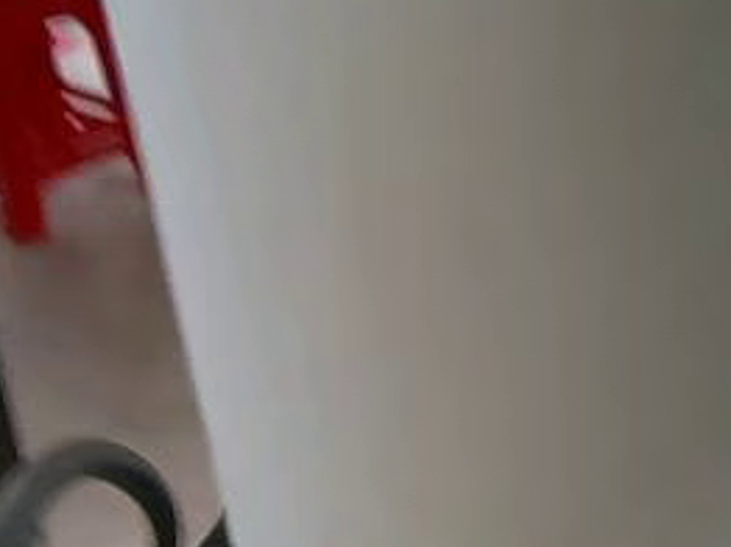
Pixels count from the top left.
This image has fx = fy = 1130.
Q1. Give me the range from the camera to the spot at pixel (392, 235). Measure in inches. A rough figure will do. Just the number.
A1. 2

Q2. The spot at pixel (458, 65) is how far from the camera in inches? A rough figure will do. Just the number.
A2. 2

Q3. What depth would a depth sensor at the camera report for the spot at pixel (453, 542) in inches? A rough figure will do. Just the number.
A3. 2

